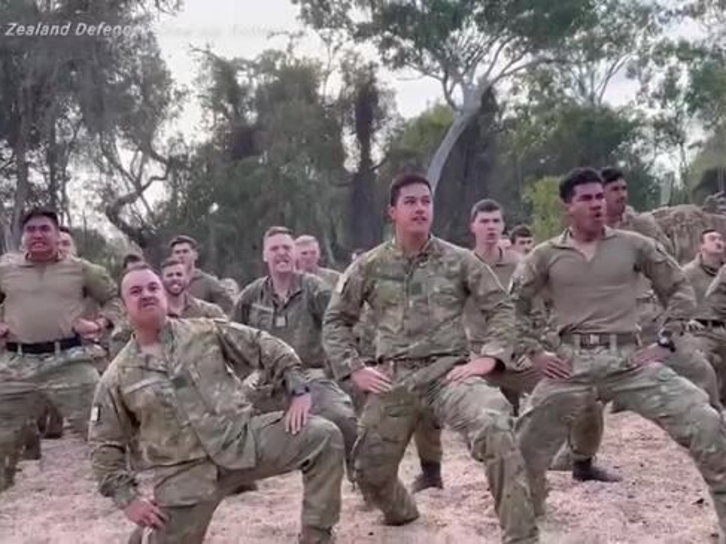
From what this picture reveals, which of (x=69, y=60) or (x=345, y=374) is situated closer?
(x=345, y=374)

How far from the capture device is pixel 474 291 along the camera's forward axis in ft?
20.1

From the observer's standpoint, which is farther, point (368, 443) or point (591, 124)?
point (591, 124)

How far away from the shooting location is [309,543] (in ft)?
18.5

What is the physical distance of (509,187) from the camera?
3209 centimetres

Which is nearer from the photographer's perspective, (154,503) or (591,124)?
(154,503)

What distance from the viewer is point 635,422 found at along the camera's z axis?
33.3 feet

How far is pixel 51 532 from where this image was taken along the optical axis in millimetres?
6895

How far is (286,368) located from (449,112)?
26310 millimetres

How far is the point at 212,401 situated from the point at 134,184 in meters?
22.7

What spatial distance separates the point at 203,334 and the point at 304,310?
2.19m

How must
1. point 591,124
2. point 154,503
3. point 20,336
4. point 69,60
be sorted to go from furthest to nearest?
point 591,124, point 69,60, point 20,336, point 154,503

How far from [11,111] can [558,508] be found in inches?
826

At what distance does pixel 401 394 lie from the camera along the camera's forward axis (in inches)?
237

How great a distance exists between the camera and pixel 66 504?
772 cm

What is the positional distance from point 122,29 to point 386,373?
20.7m

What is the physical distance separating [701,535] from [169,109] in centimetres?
2262

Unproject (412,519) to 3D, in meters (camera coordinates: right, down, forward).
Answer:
(0.28, 1.42, 6.53)

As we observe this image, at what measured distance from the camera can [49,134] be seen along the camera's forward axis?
2547cm

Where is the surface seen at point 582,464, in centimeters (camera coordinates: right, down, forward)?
(145, 127, 748)

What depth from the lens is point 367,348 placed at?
7.27 metres

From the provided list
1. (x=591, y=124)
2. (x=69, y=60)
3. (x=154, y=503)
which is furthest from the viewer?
(x=591, y=124)

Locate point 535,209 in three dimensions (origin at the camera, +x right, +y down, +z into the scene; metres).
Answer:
(4.12, -1.49, 27.00)
